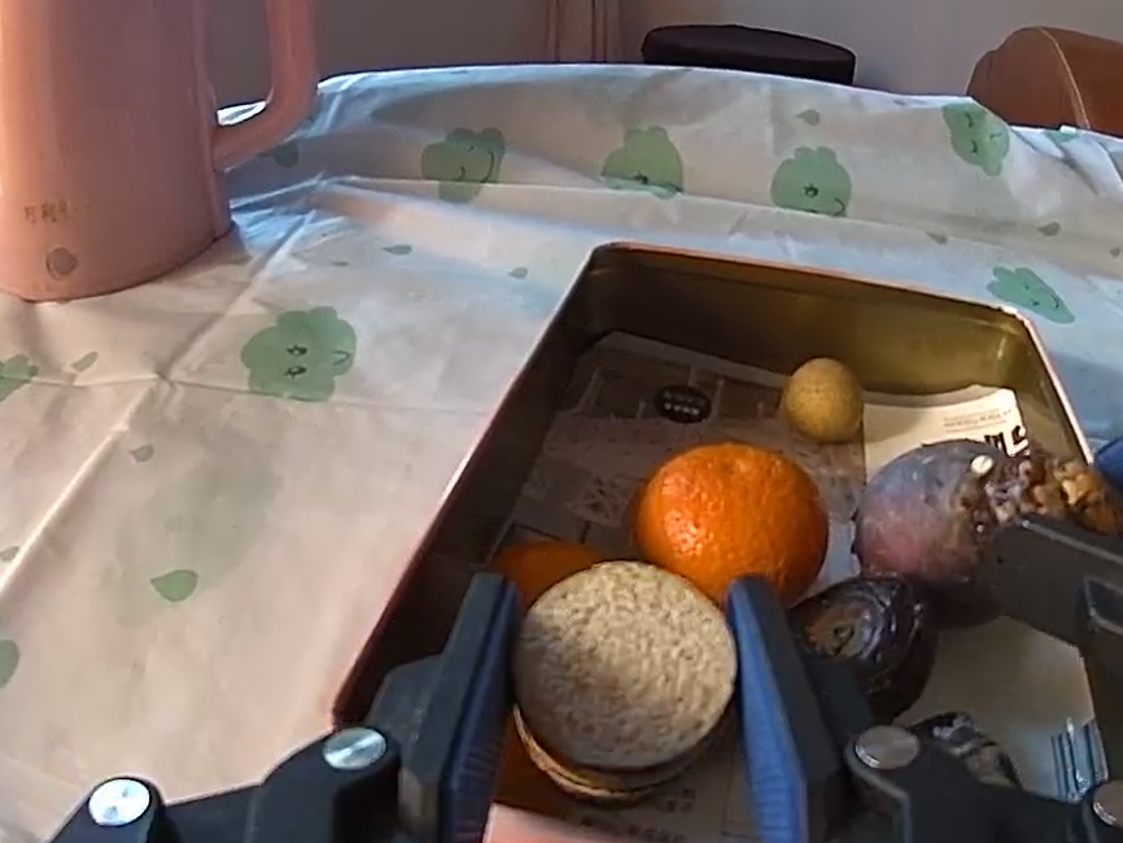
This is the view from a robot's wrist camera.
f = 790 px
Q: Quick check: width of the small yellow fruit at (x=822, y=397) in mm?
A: Approximately 26 millimeters.
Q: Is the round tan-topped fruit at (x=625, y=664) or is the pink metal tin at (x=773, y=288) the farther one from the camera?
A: Probably the pink metal tin.
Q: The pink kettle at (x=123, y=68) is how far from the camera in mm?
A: About 281 millimeters.
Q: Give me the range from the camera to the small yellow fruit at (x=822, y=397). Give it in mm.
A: The camera is 237 millimeters from the small yellow fruit at (x=822, y=397).
